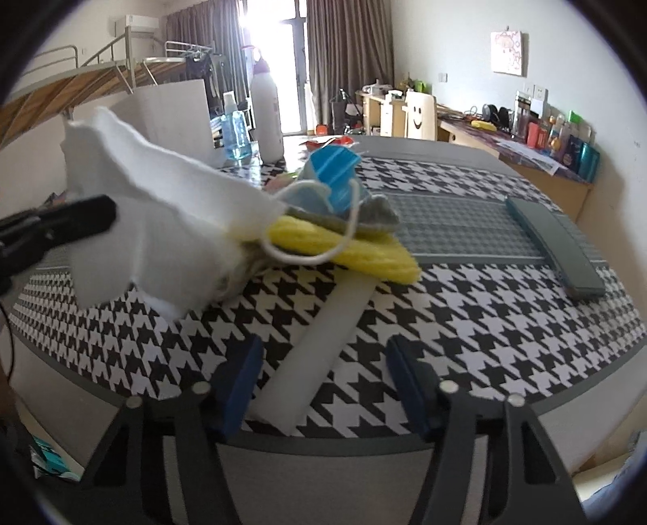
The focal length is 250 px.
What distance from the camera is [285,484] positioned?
0.08 metres

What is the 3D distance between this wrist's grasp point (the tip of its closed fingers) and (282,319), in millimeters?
31

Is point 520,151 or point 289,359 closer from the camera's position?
point 289,359

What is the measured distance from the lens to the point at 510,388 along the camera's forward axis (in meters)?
0.10

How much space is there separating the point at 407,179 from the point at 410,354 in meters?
0.25

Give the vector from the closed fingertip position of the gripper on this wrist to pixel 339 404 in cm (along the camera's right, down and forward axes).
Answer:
(0.6, 2.4, -2.4)

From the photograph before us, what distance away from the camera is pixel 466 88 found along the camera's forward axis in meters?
1.17

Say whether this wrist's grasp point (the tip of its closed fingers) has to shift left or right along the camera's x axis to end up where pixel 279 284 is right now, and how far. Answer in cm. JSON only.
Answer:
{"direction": "left", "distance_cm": 3.1}

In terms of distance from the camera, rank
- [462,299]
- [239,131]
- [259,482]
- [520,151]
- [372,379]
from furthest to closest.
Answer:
[520,151] → [239,131] → [462,299] → [372,379] → [259,482]

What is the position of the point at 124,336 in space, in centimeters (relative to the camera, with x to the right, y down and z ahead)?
(-14.3, 4.4, 13.1)

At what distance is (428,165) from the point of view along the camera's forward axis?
328mm

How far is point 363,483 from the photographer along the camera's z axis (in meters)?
0.08

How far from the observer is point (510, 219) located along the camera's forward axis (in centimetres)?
21.9

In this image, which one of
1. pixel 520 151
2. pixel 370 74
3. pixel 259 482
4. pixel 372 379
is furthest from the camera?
pixel 370 74

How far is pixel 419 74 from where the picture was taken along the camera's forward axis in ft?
5.94

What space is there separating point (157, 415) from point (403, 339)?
4.15 inches

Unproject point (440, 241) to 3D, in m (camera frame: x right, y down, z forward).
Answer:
(0.096, -0.028, 0.189)

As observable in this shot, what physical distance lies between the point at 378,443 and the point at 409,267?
3.96 inches

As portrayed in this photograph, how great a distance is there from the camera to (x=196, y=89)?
0.24m

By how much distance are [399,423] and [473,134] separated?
2.785 ft

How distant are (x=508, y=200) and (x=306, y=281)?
267 millimetres

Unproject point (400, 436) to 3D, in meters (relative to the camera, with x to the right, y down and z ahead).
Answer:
(0.034, 0.073, 0.091)

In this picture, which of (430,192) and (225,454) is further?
(430,192)

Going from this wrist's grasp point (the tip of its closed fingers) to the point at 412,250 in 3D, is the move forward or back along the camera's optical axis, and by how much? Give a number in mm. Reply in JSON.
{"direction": "forward", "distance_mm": 54}

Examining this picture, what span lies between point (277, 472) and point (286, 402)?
36 mm

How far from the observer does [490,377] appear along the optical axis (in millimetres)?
105
